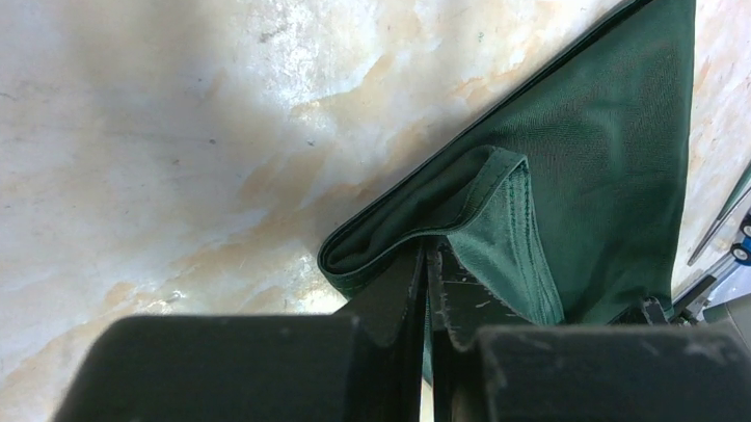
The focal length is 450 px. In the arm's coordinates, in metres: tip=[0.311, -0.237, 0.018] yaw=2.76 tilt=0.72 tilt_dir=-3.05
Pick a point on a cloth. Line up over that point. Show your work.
Cloth: at (548, 192)
Going straight down, the gripper lands at: (415, 231)
Offset right in the picture ≈ 0.067 m
Offset up in the picture ≈ -0.010 m (measured parallel to the ground, though from here the point appears above the landing spot)
Picture right, in the arm's axes = (cos(yaw), sin(yaw)) = (cos(2.76), sin(2.76)) = (-0.928, 0.372)
Picture up, in the arm's axes = (-sin(yaw), cos(yaw)) = (-0.372, -0.928)
Move = offset right × picture right + offset up × picture up = 0.067 × (-0.928, 0.372) + (-0.010) × (-0.372, -0.928) = (-0.058, 0.034) m
Target = tip + move = (0.311, -0.237) + (-0.058, 0.034) = (0.253, -0.203) m
Distance to move = √((-0.058)² + 0.034²) = 0.067 m
Lined up to begin with (within 0.02 m)? 0.067 ≥ 0.02, so no
